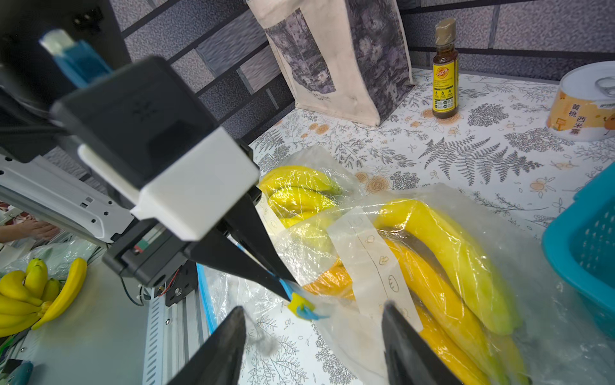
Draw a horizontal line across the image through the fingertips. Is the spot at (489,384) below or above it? below
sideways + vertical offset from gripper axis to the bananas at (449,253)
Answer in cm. right: 13.1 cm and down: 5.1 cm
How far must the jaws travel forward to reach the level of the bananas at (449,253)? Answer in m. about 0.099 m
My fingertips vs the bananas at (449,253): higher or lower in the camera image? lower
